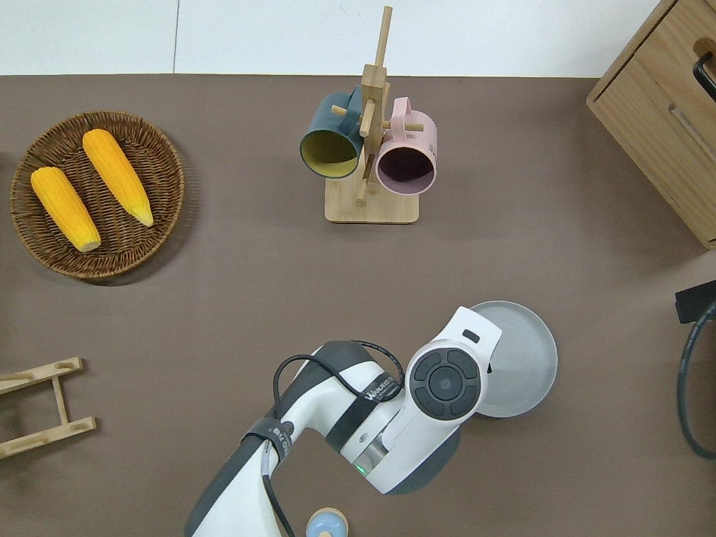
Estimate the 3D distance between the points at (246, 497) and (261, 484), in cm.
1.8
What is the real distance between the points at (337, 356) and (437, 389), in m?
0.119
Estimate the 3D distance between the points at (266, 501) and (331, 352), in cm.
16.8
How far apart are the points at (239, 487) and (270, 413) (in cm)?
8.0
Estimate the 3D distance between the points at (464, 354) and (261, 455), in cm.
21.3
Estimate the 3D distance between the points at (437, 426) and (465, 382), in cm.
5.2
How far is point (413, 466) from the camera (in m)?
0.529
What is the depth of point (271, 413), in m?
0.507
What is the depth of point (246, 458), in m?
0.464
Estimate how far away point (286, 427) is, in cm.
49.9
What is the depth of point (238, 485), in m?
0.442
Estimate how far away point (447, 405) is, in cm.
50.1
